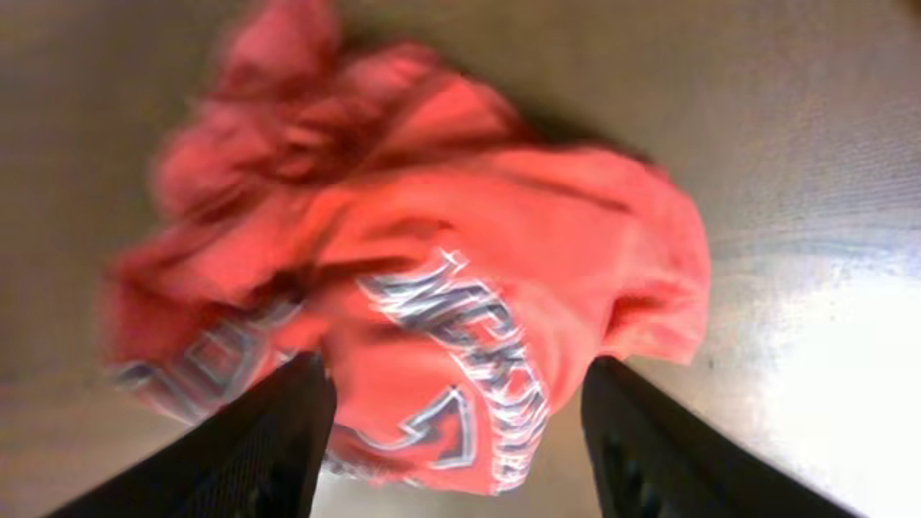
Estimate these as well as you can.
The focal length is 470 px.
The straight-line distance between the gripper tips and the red shirt at x=384, y=272 is 5 inches.
